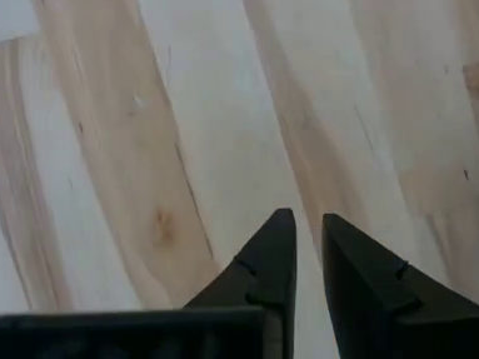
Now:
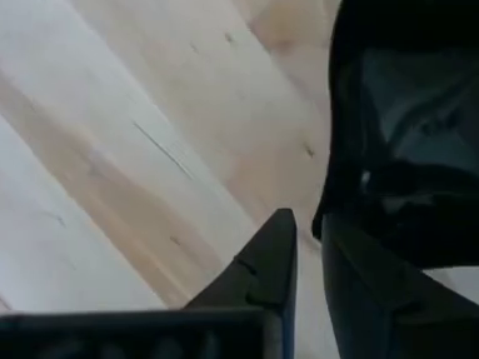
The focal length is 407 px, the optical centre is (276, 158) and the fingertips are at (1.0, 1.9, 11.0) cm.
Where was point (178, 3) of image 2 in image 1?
[421, 29]
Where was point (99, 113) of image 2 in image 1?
[330, 84]
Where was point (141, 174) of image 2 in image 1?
[341, 142]
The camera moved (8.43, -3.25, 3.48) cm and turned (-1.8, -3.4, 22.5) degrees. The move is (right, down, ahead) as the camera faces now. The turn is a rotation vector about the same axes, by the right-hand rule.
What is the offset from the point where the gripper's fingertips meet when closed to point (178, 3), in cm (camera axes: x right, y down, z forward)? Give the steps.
Same point in image 1: (421, 29)
Lens distortion: small
Corrected for the turn = (421, 29) rotated by (1.8, 3.4, -22.5) degrees = (385, -40)
Shift in x = 385 − 178 = 207 px
Pixels from centre = 385 − 276 = 109 px
Depth = (focal length × move right − pixels from centre × move ahead) / shift = (407 × 8.43 − 109 × 3.48) / 207 = (3431.01 − 379.32) / 207 = 3051.69 / 207 = 14.7 cm
Right of the camera = (x − centre x) × depth / focal length = (178 − 276) × 14.7 / 407 = -3.5 cm
Down from the camera = (y − centre y) × depth / focal length = (3 − 158) × 14.7 / 407 = -5.6 cm
Offset = (right, down, depth) − fingertips = (-3.5, -5.6, 14.7) − (1.0, 1.9, 11.0) = (-4.5, -7.5, 3.7) cm
Between the fingers? no
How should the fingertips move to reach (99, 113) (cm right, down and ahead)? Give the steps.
Same point in image 1: (330, 84)
Lens distortion: small
Corrected for the turn = (330, 84) rotated by (1.8, 3.4, -22.5) degrees = (319, 50)
Shift in x = 319 − 99 = 220 px
Pixels from centre = 319 − 276 = 43 px
Depth = (focal length × move right − pixels from centre × move ahead) / shift = (407 × 8.43 − 43 × 3.48) / 220 = (3431.01 − 149.64) / 220 = 3281.37 / 220 = 14.9 cm
Right of the camera = (x − centre x) × depth / focal length = (99 − 276) × 14.9 / 407 = -6.5 cm
Down from the camera = (y − centre y) × depth / focal length = (113 − 158) × 14.9 / 407 = -1.6 cm
Offset = (right, down, depth) − fingertips = (-6.5, -1.6, 14.9) − (1.0, 1.9, 11.0) = (-7.5, -3.5, 3.9) cm
Between the fingers? no
